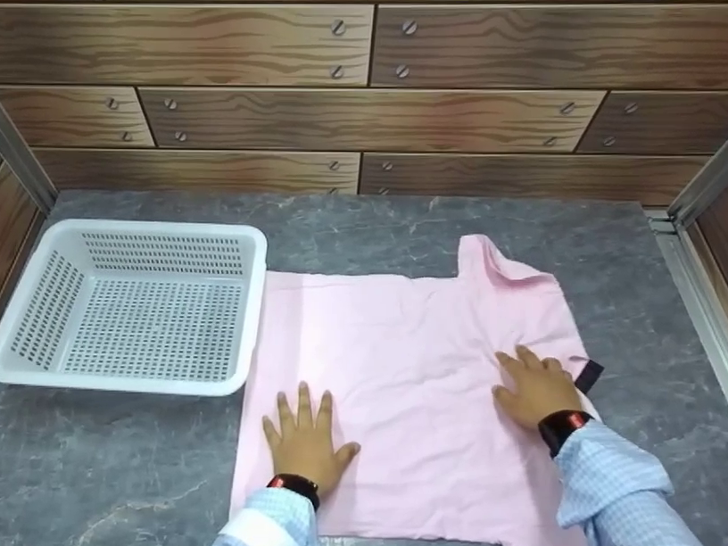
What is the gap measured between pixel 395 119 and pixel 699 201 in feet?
1.895

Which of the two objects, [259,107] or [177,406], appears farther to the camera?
[259,107]

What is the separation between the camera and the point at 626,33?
0.682m

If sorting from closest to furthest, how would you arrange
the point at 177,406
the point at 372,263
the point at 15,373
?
the point at 15,373
the point at 177,406
the point at 372,263

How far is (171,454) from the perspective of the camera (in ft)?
2.105

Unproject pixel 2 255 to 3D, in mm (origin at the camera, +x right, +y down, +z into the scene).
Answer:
(-625, -31, 774)

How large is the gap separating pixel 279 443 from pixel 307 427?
0.139ft

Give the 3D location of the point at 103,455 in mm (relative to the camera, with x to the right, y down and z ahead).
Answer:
(-358, 251, 632)

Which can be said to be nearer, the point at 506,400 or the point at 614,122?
the point at 506,400

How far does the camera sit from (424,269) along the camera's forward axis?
83.3cm

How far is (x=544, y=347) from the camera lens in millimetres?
761

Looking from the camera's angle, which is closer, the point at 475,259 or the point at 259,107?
the point at 259,107

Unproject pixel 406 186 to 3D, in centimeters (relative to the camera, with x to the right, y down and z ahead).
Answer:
(7.6, -15.9, 90.7)

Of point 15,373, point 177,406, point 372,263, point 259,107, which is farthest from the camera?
point 372,263

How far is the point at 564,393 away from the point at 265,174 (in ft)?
1.931

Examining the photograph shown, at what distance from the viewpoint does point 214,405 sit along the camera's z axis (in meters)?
0.683

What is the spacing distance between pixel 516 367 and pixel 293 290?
1.152 ft

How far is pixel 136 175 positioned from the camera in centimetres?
86.4

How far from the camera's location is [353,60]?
688 millimetres

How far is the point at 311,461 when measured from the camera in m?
0.587

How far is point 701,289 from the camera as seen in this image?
2.977ft

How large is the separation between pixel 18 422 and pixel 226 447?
0.305 m

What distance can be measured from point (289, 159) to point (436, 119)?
0.844 feet
